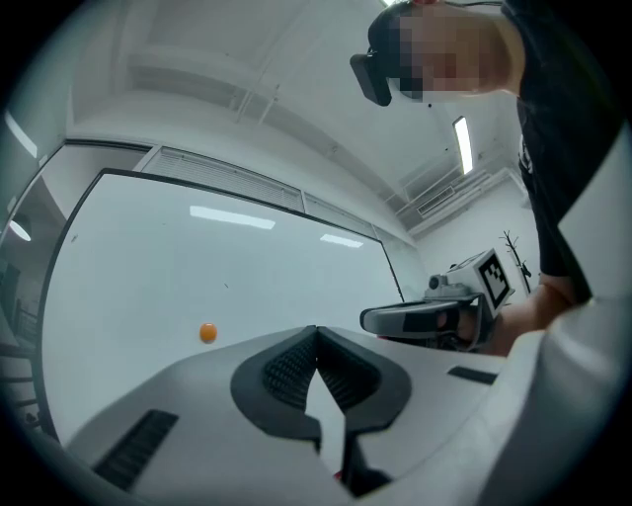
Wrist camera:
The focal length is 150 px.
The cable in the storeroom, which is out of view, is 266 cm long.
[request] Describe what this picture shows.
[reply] A fisheye view over a gripper's black jaws shows a framed white board with a round orange object on it, and a person with a blurred face holding a device on the right.
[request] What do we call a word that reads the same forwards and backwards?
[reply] A word that reads the same in both directions is called a palindrome.
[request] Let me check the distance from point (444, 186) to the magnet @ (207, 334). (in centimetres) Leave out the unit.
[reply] 427.3
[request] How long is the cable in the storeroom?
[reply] 266 cm
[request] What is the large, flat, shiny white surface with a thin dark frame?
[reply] A whiteboard
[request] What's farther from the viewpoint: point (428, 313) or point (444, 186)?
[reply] point (444, 186)
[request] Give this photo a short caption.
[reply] A person in dark clothing leans in beside a gripper in a bright white room.
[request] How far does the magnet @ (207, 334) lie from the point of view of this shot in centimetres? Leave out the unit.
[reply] 21.6
